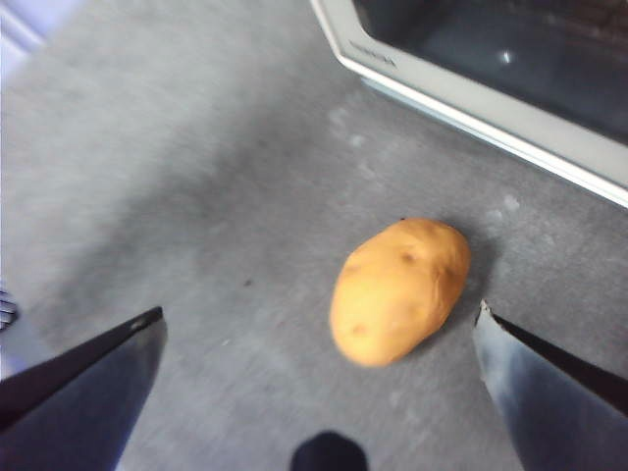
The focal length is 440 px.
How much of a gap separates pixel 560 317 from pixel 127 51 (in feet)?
1.674

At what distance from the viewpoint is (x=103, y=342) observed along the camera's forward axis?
0.338 ft

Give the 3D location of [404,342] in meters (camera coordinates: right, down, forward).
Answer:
(0.044, 0.059, 0.238)

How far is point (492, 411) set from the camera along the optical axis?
0.245 m

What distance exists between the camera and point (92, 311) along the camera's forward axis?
1.226 ft

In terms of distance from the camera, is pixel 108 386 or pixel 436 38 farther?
pixel 436 38

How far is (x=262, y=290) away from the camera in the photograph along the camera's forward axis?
12.81 inches

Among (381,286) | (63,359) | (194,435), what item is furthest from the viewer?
(194,435)

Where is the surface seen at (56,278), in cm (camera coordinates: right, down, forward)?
(-24.1, 4.0, 40.4)

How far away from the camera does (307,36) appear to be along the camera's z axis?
0.413m

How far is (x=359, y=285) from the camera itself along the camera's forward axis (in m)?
0.244

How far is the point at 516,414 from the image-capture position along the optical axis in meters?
0.110

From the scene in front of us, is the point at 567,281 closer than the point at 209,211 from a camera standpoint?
Yes

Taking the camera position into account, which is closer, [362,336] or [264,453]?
[362,336]

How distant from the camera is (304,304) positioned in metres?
0.309

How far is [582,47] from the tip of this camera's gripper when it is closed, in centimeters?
15.3

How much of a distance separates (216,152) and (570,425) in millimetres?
356

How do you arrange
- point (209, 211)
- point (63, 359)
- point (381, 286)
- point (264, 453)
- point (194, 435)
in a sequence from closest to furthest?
point (63, 359)
point (381, 286)
point (264, 453)
point (194, 435)
point (209, 211)

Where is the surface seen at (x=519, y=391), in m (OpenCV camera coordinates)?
(0.048, 0.038, 0.108)

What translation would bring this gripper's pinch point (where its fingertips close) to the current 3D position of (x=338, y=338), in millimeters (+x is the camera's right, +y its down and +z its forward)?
(9, 34, 122)

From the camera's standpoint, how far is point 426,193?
30.8 cm

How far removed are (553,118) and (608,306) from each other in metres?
0.108

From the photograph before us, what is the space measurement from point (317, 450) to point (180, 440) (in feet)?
0.328

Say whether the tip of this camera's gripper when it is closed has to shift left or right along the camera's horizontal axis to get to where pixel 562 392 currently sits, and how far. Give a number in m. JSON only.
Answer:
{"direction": "right", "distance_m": 0.050}

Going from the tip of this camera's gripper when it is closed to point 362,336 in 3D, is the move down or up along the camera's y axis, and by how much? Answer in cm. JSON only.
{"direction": "down", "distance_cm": 3.0}

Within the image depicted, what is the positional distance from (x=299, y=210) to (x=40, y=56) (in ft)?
1.553

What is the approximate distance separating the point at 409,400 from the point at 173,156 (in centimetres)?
29.7
